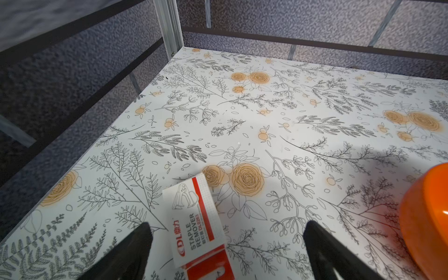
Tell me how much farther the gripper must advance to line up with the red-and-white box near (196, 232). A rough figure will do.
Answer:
Approx. 17 mm
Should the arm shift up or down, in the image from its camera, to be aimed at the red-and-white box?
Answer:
Down
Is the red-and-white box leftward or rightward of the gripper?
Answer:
Left
